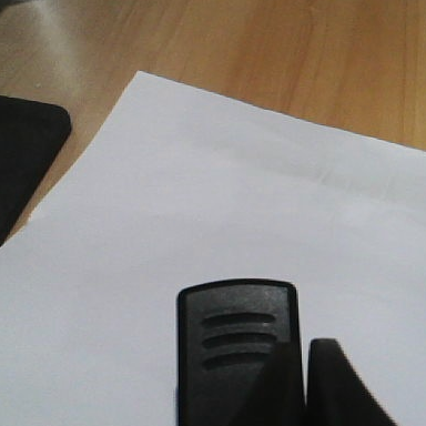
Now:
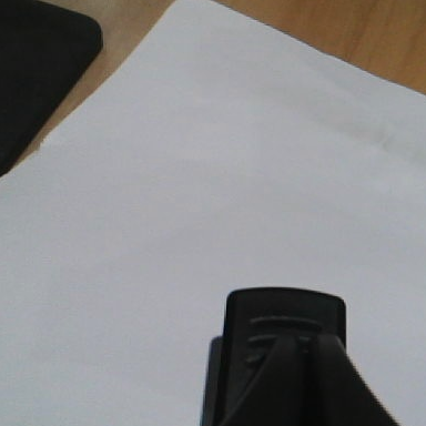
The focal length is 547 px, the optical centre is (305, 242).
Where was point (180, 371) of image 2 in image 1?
[167, 394]
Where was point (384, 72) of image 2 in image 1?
[317, 119]
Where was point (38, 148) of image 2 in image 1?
[26, 223]
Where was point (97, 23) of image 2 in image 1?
[64, 110]
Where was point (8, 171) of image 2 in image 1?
[0, 247]
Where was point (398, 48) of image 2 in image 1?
[328, 96]
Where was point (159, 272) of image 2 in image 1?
[140, 314]
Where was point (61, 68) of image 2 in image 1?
[37, 153]
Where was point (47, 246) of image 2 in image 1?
[41, 306]
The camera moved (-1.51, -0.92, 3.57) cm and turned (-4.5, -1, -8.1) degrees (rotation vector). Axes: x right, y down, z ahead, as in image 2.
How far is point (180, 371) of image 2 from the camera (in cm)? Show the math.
In image 1: (167, 394)
Lens distortion: small
Without the rotation = (167, 394) rotated by (4.5, 1, 8.1) degrees = (163, 329)
Disparity in y = 329 - 371 = -42 px
Pixels from centre = 329 - 242 = 87 px
Depth = (focal length * move down - pixels from centre * move ahead) / disparity = (547 * (-0.92) - 87 * 3.57) / (-42) = (-503.24 - 310.59) / (-42) = -813.83 / (-42) = 19.4 cm
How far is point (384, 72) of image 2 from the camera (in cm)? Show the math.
In image 1: (317, 119)
Lens distortion: small
Without the rotation = (317, 119) rotated by (4.5, 1, 8.1) degrees = (348, 77)
Disparity in x = 348 - 384 = -36 px
Pixels from centre = 348 - 305 = 43 px
Depth = (focal length * move right - pixels from centre * move ahead) / disparity = (547 * (-1.51) - 43 * 3.57) / (-36) = (-825.97 - 153.51) / (-36) = -979.48 / (-36) = 27.2 cm
